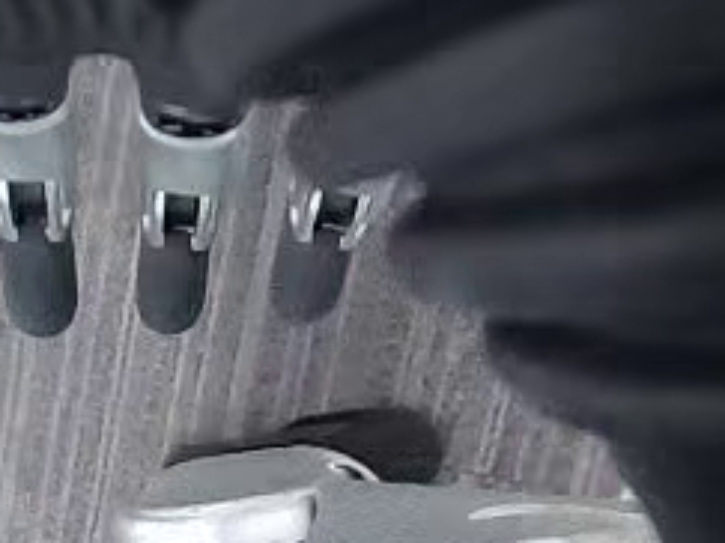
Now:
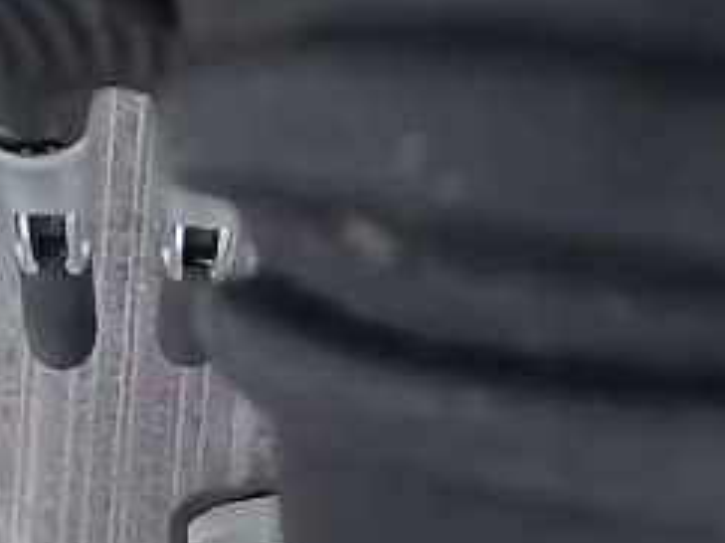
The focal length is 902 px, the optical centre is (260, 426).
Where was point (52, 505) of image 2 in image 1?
[41, 429]
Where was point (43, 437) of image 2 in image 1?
[38, 358]
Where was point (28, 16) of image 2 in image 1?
on the gripper
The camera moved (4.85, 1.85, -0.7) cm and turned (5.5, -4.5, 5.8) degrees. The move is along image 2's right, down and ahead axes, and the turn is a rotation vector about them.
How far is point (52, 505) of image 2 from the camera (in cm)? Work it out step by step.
Match in image 1: (41, 429)
Lens distortion: small
With the camera's turn undone = (41, 429) rotated by (-5.5, 4.5, -5.8) degrees = (119, 533)
Disparity in x = 119 - 52 = 67 px
Pixels from centre = 119 - 260 = -141 px
Depth = (focal length × move right - pixels from centre × move ahead) / disparity = (902 × 4.85 - (-141) × (-0.7)) / 67 = (4374.7 - 98.7) / 67 = 4276 / 67 = 63.8 cm
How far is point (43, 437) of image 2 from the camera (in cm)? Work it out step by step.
Match in image 1: (38, 358)
Lens distortion: small
With the camera's turn undone = (38, 358) rotated by (-5.5, 4.5, -5.8) degrees = (111, 464)
Disparity in x = 111 - 43 = 68 px
Pixels from centre = 111 - 260 = -149 px
Depth = (focal length × move right - pixels from centre × move ahead) / disparity = (902 × 4.85 - (-149) × (-0.7)) / 68 = (4374.7 - 104.3) / 68 = 4270.4 / 68 = 62.8 cm
